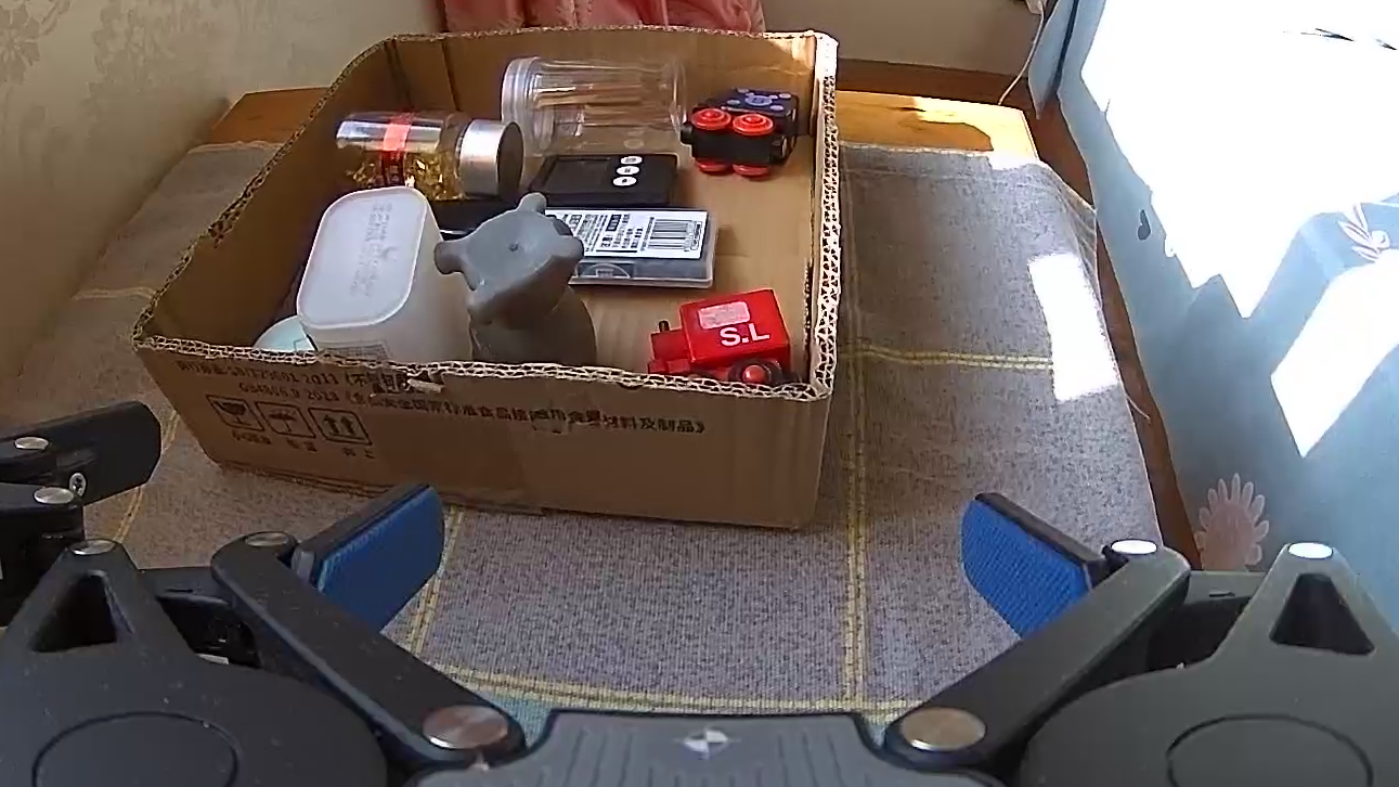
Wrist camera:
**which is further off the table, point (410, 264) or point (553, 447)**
Point (410, 264).

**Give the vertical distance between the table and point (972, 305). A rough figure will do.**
0 centimetres.

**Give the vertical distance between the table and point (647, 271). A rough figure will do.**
3 centimetres.

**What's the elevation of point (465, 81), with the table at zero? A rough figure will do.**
4 centimetres.

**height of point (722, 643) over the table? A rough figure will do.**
0 centimetres.

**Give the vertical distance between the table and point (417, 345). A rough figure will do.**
8 centimetres.

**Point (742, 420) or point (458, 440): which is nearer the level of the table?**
Point (458, 440).

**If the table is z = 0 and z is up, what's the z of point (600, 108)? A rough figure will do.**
5 centimetres.

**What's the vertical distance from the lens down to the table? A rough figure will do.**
26 centimetres.

